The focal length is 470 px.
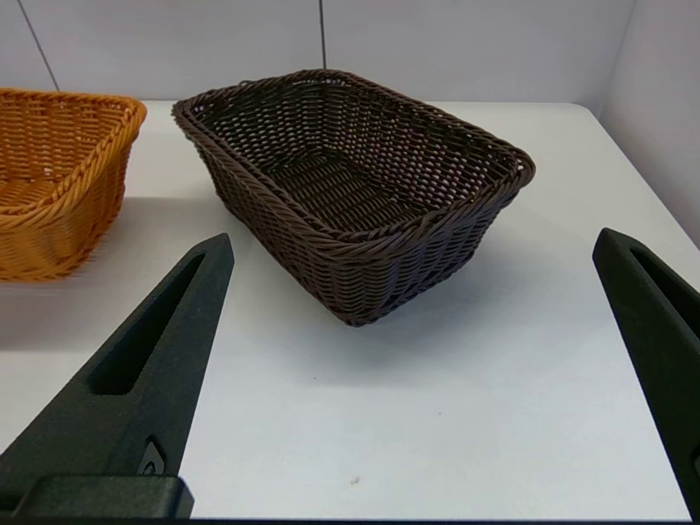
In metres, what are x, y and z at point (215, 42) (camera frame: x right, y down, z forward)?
(-0.185, -0.304, 0.664)

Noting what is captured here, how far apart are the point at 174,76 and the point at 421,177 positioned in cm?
45.3

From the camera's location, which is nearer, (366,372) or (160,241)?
(366,372)

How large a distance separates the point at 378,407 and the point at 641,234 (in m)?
0.306

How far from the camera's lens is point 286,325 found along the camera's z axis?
0.354 meters

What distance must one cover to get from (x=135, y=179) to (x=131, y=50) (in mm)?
243

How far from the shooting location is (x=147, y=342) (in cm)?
9.2

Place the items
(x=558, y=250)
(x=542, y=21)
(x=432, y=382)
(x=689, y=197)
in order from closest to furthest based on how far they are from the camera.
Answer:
1. (x=432, y=382)
2. (x=558, y=250)
3. (x=689, y=197)
4. (x=542, y=21)

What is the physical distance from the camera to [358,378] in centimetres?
31.2

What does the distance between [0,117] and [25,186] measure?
7.1cm

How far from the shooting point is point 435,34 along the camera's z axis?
2.080ft

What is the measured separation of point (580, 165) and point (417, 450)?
415mm

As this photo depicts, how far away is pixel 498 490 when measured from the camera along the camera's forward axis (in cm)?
24.7

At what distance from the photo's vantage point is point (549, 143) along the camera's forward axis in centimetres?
58.6

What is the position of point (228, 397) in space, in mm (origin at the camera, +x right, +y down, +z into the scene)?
(-78, 87, 306)

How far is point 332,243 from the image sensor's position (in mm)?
288

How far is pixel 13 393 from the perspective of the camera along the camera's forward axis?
31.9cm

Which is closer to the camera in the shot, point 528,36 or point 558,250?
point 558,250

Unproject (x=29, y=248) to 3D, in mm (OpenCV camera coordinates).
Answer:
(-236, -10, 357)

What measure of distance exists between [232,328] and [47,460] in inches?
11.57

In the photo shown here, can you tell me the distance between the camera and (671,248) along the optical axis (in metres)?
0.404

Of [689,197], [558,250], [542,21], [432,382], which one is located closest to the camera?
[432,382]

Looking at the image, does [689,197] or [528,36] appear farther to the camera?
[528,36]
